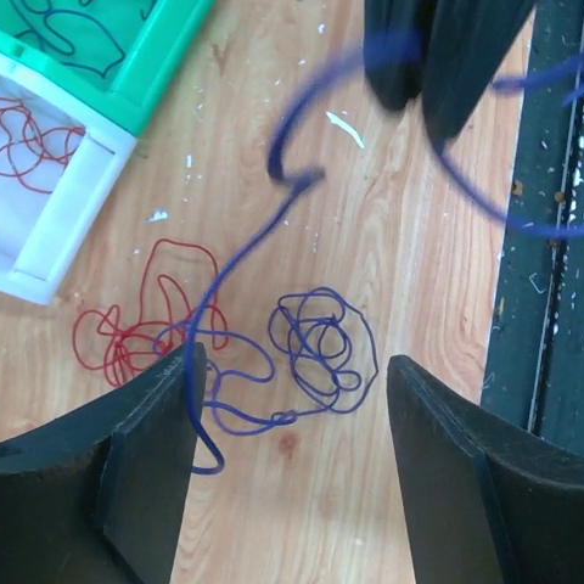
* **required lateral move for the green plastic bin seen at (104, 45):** Left.
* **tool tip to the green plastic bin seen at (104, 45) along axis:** 27.9 centimetres.
